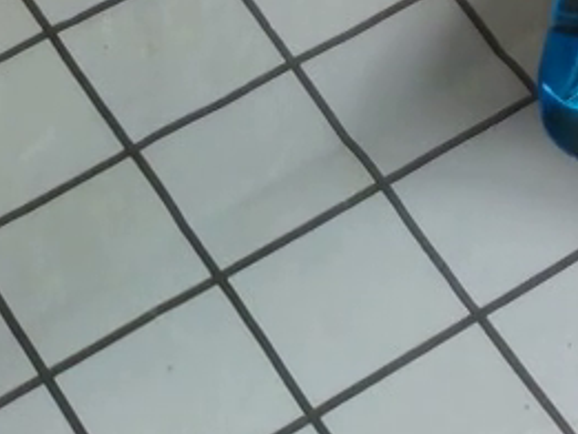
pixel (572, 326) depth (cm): 32.7
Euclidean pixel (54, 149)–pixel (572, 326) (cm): 13.1
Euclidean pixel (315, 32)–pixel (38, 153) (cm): 7.8
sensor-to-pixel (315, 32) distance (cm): 35.1
